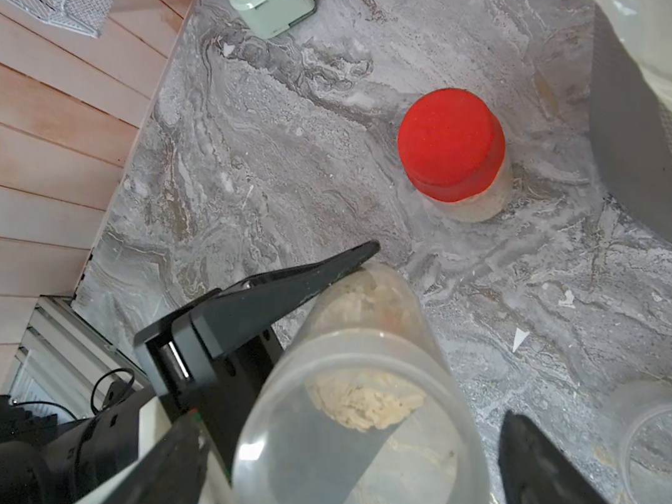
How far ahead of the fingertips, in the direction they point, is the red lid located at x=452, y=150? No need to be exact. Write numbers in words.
Twenty centimetres
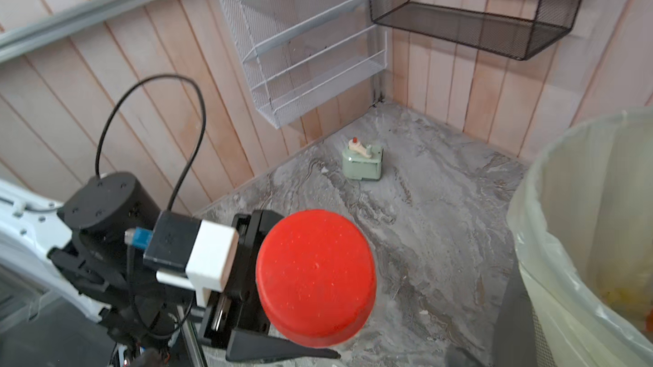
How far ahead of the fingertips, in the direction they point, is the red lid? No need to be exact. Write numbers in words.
Six centimetres
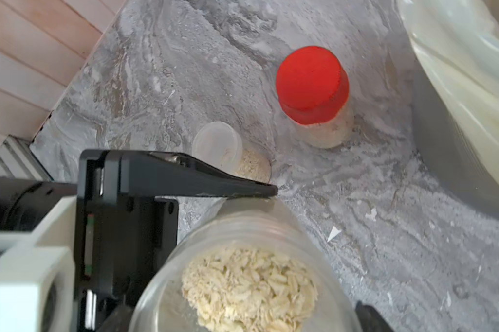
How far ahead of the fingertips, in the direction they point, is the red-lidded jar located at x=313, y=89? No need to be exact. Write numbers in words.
Twenty-three centimetres
